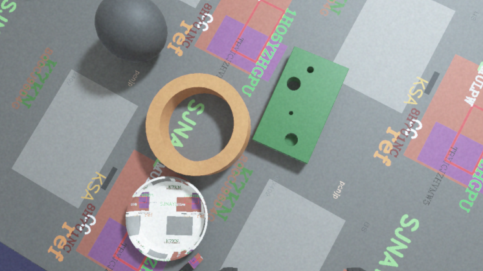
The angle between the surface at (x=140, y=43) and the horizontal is 62 degrees.
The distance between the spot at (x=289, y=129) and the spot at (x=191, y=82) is 11 cm.
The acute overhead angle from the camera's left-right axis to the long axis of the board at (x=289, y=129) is 65 degrees.
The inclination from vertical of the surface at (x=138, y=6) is 52 degrees.
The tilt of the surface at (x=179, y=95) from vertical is 1 degree.
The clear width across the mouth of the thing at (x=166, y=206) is 8 cm.
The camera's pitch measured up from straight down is 11 degrees.
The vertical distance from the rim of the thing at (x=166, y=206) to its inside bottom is 1 cm.
